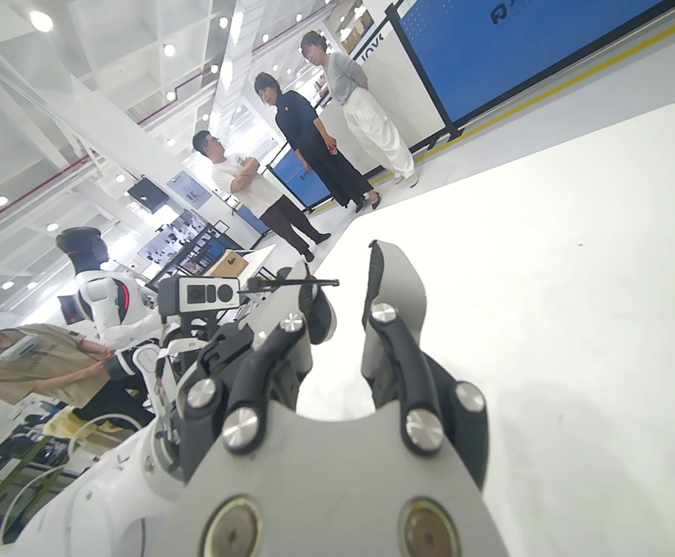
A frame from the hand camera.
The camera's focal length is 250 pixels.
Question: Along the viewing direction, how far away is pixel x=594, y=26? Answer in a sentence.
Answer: Relative to the camera, pixel x=594, y=26 sits at a depth of 1.42 metres.

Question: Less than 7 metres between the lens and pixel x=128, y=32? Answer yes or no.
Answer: Yes.

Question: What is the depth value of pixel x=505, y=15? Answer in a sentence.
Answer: Judging by eye, pixel x=505, y=15 is 1.56 metres from the camera.

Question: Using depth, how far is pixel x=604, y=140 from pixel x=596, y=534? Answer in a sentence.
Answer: Measured point to point, pixel x=604, y=140 and pixel x=596, y=534 are 0.42 metres apart.

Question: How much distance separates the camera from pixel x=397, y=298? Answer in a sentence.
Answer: From the lens, pixel x=397, y=298 is about 0.10 metres away.

